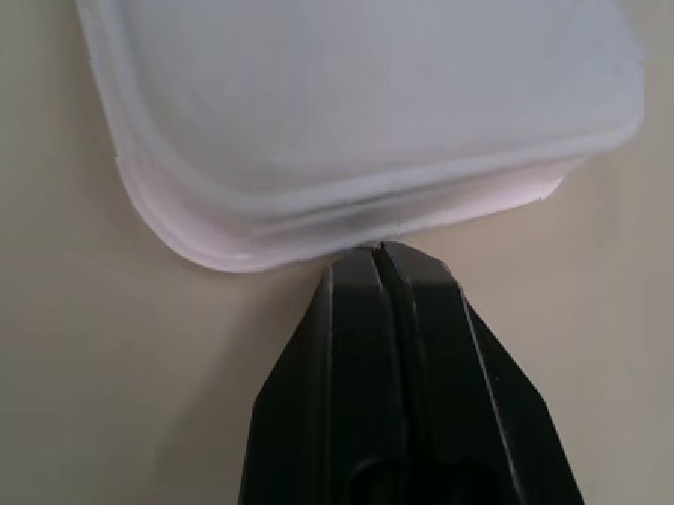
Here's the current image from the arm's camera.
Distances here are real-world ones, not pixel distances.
**Question:** How far is the point at 214,275 away from the point at 133,180?
**Answer:** approximately 0.019 m

**Question:** Please verify whether the lens is less than 0.053 m from the point at 272,0. True or false?
**Answer:** false

**Question:** What is the depth value of the point at 341,89?
**Answer:** approximately 0.085 m

**Question:** Based on this photo, what's the distance between the point at 341,89 and the point at 122,258?
**Answer:** approximately 0.042 m

**Question:** The point at 133,180 — depth?
**Answer:** approximately 0.091 m

**Question:** The point at 165,168 is how far from the camera?
**Answer:** approximately 0.077 m

**Question:** How far would I have to move to get from the point at 165,168 to the point at 272,0 in a straight line?
**Answer:** approximately 0.031 m

**Question:** Depth of the point at 122,258 from the viewer?
**Answer:** approximately 0.091 m

